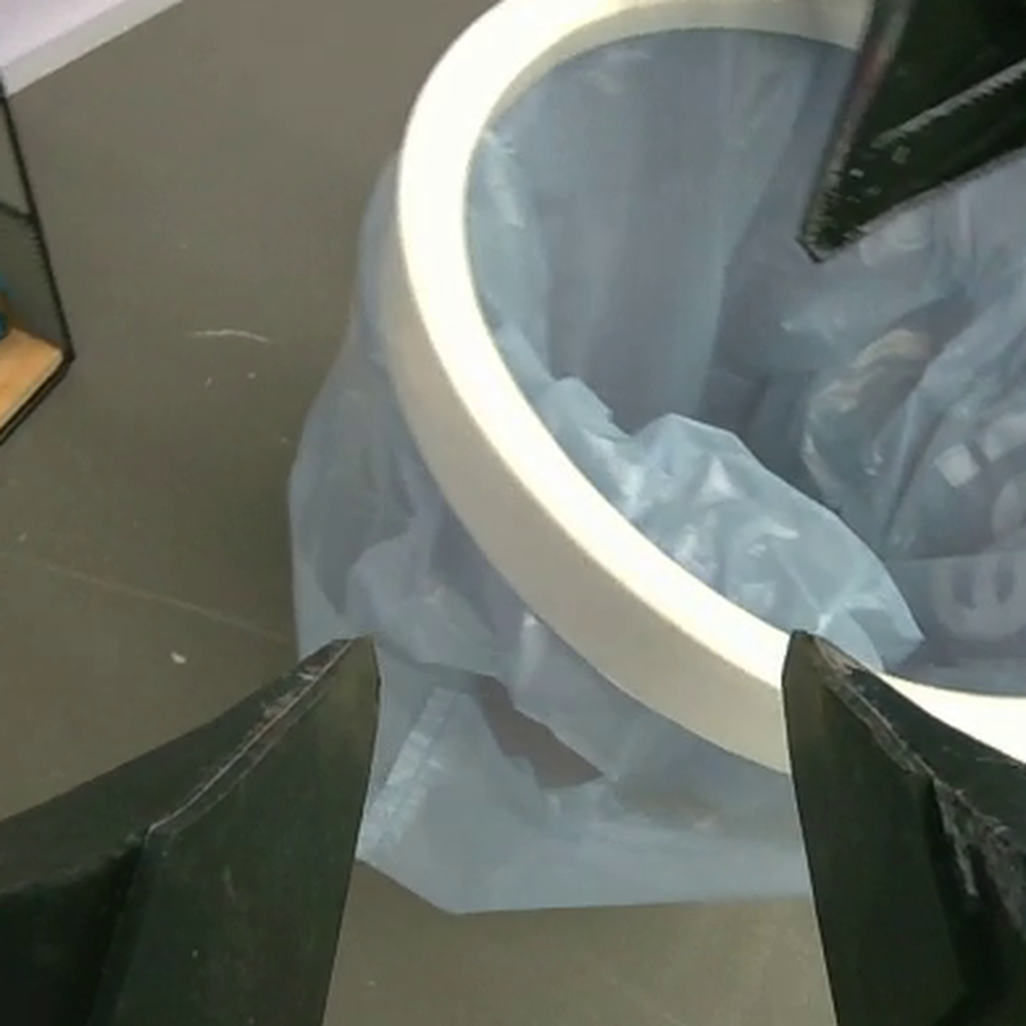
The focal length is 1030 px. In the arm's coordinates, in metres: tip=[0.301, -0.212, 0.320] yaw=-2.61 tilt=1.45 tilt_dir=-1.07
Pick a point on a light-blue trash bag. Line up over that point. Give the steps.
Light-blue trash bag: at (951, 448)
Going straight down, the gripper lands at: (461, 904)
Offset right in the image ≈ 0.152 m
Offset up in the image ≈ 0.147 m
Image right, in the arm's axes = (cos(yaw), sin(yaw)) = (cos(-2.61), sin(-2.61)) = (-0.862, -0.507)
Image up, in the arm's axes = (-sin(yaw), cos(yaw)) = (0.507, -0.862)
Move = offset right · image right + offset up · image up = 0.152 · (-0.862, -0.507) + 0.147 · (0.507, -0.862) = (-0.056, -0.204) m
Goal = tip + move = (0.301, -0.212) + (-0.056, -0.204) = (0.245, -0.416) m
Length of the move = √((-0.056)² + (-0.204)²) = 0.212 m
Lined up before the move (within 0.02 m)? 0.212 ≥ 0.02, so no
